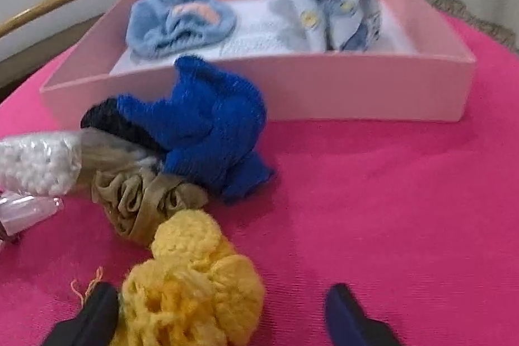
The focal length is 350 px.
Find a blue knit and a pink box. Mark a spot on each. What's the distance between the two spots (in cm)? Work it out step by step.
Blue knit: pixel (212, 120), depth: about 15.4 cm
Pink box: pixel (426, 85), depth: about 16.3 cm
Offset across the image: about 12.4 cm
Depth offset = 16.3 - 15.4 = 0.9 cm
Total distance = sqrt(offset across the image^2 + depth offset^2) = sqrt(12.4^2 + 0.9^2) = 12.4 cm
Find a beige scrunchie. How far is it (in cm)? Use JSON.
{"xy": [138, 201], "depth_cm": 15.3}
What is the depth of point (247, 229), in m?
0.163
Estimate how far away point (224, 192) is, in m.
0.165
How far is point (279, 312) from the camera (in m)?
0.135
